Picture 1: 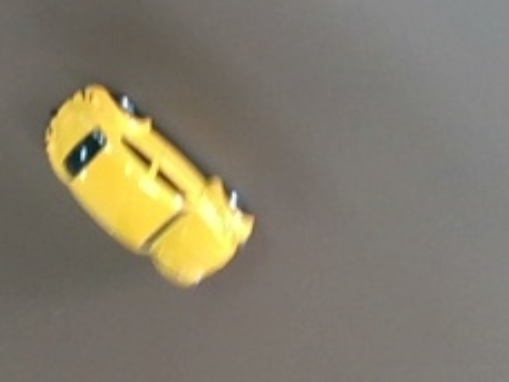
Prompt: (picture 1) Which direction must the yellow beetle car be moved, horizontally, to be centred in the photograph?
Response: Right

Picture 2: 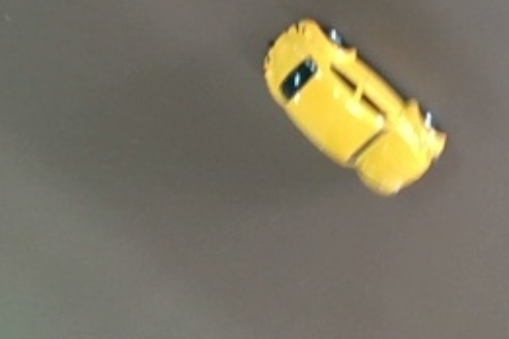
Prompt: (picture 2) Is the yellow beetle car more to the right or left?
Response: Right

